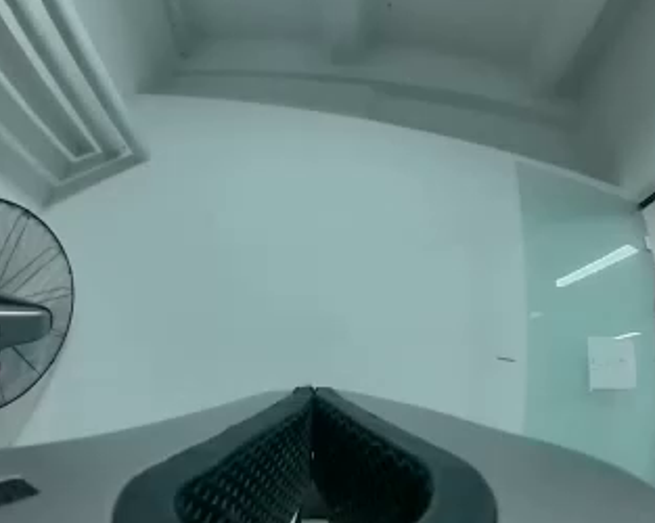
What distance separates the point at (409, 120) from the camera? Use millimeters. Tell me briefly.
In camera coordinates, the point at (409, 120) has a depth of 1762 mm.
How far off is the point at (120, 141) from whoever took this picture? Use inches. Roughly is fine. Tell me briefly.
The estimated depth of the point at (120, 141) from the camera is 54 in.
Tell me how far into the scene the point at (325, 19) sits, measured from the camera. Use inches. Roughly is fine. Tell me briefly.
Along the camera's viewing axis, the point at (325, 19) is 67 in out.
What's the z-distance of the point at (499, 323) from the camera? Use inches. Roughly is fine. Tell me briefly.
The camera is separated from the point at (499, 323) by 48 in.
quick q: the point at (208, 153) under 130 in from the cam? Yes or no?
Yes
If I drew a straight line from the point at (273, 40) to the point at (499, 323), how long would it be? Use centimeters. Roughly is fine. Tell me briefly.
The straight-line distance between the point at (273, 40) and the point at (499, 323) is 230 cm.
